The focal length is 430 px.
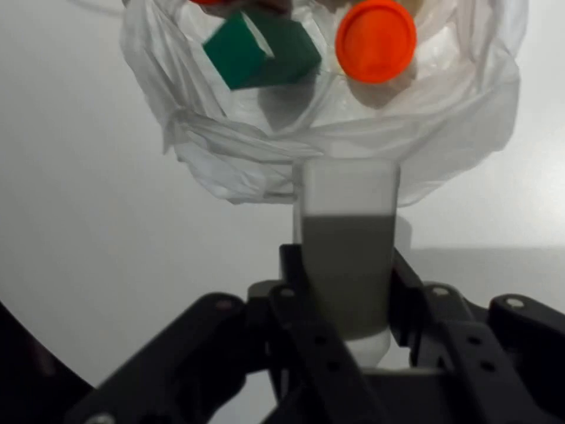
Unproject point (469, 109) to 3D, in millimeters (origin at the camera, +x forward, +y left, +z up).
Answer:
(276, -117, 64)

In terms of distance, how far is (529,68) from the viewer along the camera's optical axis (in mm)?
312

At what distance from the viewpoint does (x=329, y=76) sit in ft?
1.12

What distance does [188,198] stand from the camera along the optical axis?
17.36 inches

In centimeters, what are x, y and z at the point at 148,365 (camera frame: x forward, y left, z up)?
(9.3, 3.0, -3.4)

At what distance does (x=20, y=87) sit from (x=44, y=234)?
0.18 m

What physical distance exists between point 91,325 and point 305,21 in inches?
17.98

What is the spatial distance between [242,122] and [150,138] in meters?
0.11

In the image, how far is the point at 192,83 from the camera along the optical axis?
37.0 cm

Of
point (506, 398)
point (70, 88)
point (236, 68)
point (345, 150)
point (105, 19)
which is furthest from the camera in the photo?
point (70, 88)

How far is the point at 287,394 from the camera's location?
0.329ft

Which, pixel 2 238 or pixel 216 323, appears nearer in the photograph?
pixel 216 323

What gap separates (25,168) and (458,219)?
0.48m

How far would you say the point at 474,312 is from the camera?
0.424 ft

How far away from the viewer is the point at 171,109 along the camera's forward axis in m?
0.36

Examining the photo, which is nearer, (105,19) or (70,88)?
(105,19)

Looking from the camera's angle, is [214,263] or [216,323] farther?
[214,263]

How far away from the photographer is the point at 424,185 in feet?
1.14

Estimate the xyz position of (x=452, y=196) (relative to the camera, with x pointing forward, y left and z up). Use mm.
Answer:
(356, -137, 12)

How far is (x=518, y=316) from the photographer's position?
117mm

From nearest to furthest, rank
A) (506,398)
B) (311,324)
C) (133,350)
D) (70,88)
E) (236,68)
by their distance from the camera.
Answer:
(506,398), (311,324), (236,68), (70,88), (133,350)

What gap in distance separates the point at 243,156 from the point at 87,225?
0.27m

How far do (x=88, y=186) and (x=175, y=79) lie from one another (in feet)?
0.64
